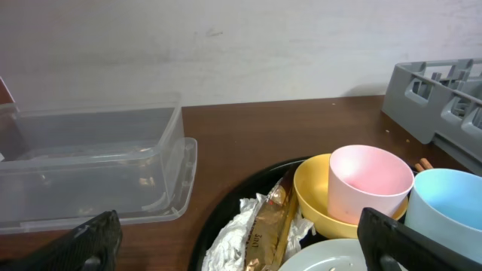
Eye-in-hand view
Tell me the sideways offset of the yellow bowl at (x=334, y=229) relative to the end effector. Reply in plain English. About 94 millimetres to the right.
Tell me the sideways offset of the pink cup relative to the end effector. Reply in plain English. About 148 millimetres to the right.
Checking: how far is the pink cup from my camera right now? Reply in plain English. Somewhere near 278 millimetres.
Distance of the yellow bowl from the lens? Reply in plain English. The camera is 246 millimetres from the yellow bowl.
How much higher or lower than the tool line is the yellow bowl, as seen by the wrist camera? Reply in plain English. Just 121 millimetres down.
